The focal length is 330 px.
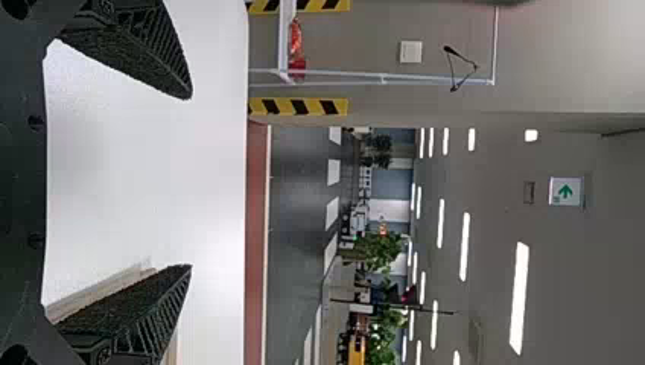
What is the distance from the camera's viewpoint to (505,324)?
414.2cm

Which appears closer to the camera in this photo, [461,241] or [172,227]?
[172,227]

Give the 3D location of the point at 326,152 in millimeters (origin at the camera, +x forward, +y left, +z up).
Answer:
(6408, -70, 549)

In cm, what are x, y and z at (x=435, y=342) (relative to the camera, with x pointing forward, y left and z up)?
(787.6, -272.2, -389.9)

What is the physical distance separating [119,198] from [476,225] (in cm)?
608.0

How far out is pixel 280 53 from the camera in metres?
1.712

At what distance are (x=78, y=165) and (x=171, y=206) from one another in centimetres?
11.1

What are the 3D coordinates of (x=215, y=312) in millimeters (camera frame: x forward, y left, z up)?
(429, 140, -172)

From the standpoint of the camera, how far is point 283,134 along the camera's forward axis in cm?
360.0

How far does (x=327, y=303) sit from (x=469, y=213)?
3341 millimetres

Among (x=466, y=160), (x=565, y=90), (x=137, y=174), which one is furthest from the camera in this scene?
(x=466, y=160)

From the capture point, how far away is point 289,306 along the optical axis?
13.449ft

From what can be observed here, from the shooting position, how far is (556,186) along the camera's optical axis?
2.699 metres

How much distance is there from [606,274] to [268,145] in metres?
2.910

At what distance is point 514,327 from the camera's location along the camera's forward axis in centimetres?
379.7

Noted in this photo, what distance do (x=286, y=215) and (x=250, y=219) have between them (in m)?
1.085

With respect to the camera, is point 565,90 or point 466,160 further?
point 466,160

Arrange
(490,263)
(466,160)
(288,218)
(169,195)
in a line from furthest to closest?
(466,160), (490,263), (288,218), (169,195)

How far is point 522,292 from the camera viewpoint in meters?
3.704

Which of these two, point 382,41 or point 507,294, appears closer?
point 382,41

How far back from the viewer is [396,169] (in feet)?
32.076

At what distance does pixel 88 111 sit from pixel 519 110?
2.097 meters

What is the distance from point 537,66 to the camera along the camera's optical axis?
1830mm
